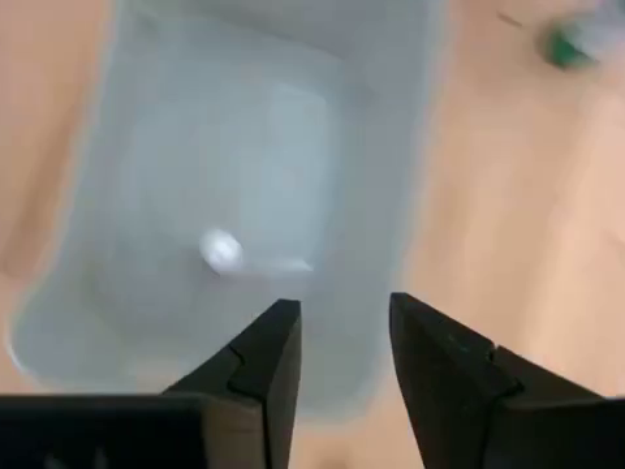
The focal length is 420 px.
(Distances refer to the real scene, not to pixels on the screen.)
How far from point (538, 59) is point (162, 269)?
0.951ft

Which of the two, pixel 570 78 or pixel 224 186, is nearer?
pixel 224 186

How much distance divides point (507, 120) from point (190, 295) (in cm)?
23.6

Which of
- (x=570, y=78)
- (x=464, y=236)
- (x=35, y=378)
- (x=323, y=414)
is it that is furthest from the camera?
(x=570, y=78)

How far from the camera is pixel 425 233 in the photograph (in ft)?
0.88

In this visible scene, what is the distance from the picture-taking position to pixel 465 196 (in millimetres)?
278

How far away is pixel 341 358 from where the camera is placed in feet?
0.81

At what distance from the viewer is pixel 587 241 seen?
0.30 m

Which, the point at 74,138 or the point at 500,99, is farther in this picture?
the point at 500,99

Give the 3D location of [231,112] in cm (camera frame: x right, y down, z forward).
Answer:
(-4.6, -6.8, 23.7)

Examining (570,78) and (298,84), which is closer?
(298,84)

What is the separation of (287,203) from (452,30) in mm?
164

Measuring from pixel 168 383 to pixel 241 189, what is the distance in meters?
0.11

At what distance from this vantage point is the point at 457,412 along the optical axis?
0.228 ft

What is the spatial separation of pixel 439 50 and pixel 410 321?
24.3cm

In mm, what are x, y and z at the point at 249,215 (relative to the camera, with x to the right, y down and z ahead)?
(-36, -11, 237)

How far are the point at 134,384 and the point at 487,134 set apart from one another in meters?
0.27

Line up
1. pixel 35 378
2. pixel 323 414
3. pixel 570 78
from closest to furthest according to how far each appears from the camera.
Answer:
pixel 35 378, pixel 323 414, pixel 570 78

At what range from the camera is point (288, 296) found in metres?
0.24

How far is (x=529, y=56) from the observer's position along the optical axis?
0.30 meters

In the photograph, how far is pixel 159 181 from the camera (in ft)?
0.73

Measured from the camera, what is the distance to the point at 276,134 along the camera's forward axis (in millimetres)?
243

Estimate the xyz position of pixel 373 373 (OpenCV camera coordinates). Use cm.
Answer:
(3.6, 8.3, 25.3)
